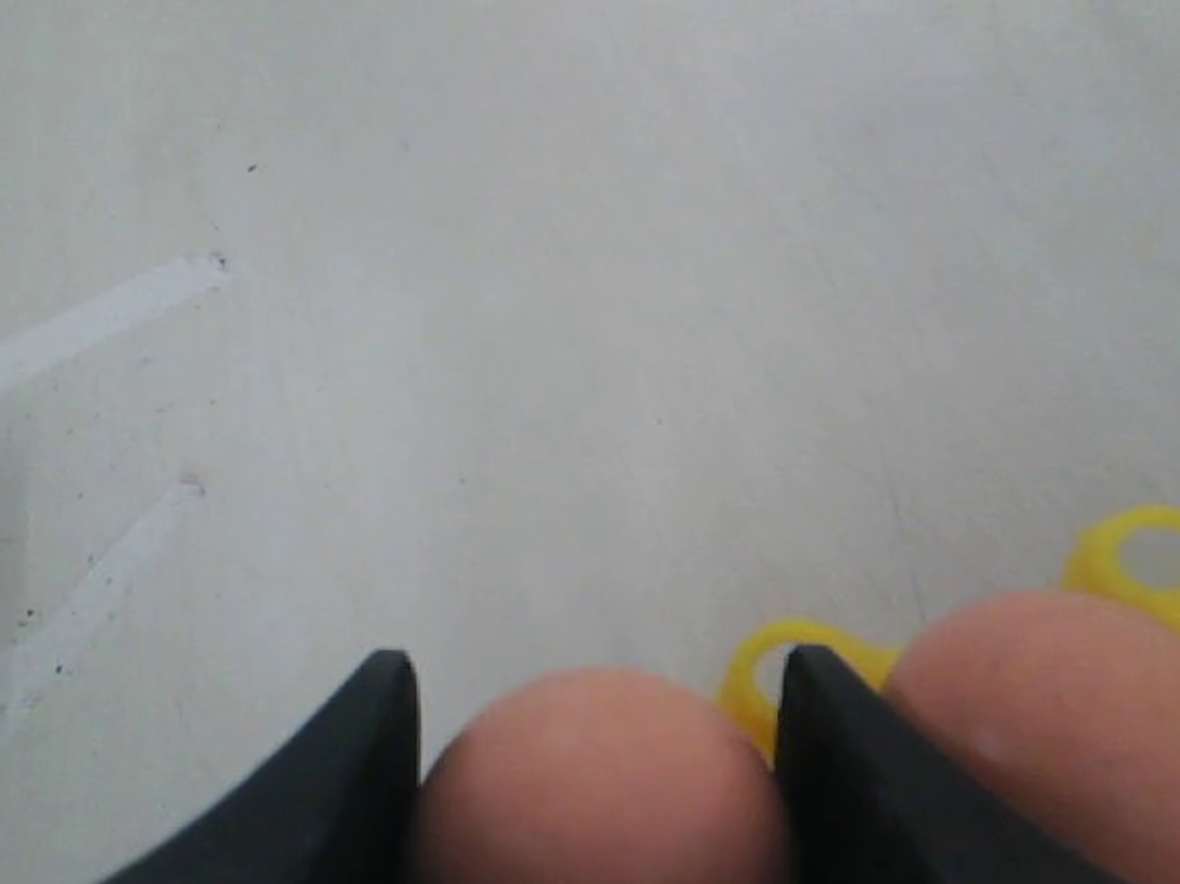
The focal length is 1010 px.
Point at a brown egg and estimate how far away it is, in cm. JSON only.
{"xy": [600, 831], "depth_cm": 9.1}
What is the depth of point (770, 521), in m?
0.194
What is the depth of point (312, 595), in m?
0.217
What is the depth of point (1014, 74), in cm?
23.9
